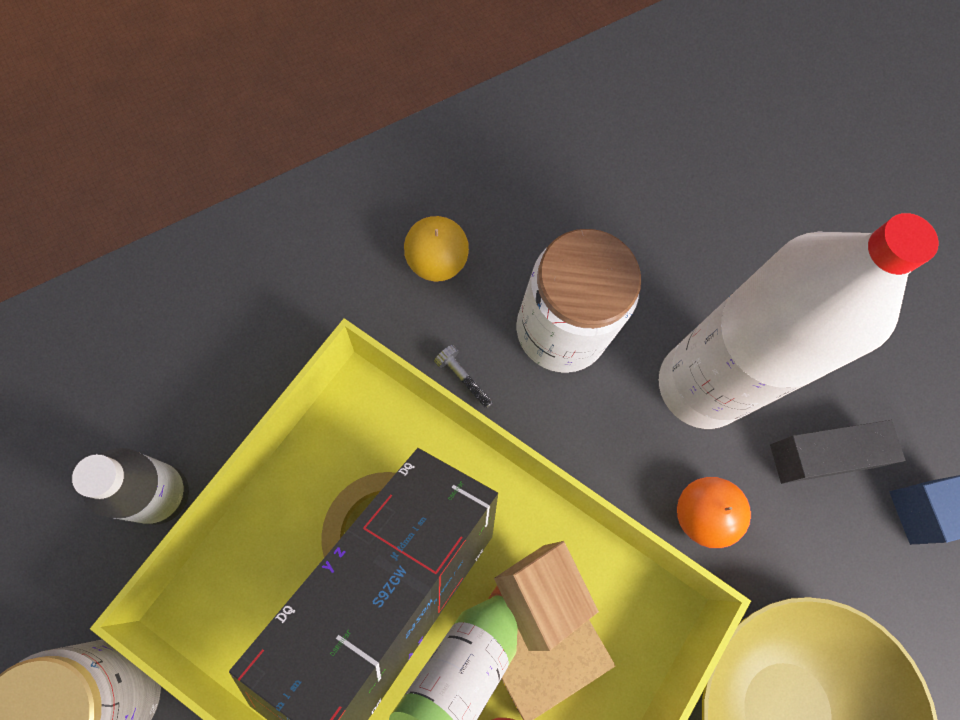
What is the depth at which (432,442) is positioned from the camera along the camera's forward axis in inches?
25.46

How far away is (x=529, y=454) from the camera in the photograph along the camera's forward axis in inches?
22.69

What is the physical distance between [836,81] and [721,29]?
142mm

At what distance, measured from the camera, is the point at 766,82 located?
2.595ft

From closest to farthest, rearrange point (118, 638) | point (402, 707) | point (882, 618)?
point (402, 707) < point (118, 638) < point (882, 618)

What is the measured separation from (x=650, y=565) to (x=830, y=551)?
0.169 meters

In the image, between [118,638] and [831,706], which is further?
[831,706]

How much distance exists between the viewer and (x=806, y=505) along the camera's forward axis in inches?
25.78

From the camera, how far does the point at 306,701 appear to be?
1.407 feet

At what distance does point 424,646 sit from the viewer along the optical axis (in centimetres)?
59.6

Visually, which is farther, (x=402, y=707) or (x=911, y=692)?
(x=911, y=692)

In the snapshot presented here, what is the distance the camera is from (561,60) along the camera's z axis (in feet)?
2.565

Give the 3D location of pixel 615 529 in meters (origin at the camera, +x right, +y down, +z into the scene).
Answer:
(0.118, 0.148, 0.615)

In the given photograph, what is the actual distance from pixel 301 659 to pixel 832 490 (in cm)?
49.6

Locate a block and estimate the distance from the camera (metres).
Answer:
[930, 510], 0.614 metres

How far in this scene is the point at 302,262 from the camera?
2.274ft

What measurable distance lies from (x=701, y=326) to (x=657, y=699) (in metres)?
0.312

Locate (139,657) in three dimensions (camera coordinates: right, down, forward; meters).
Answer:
(-0.249, 0.218, 0.516)
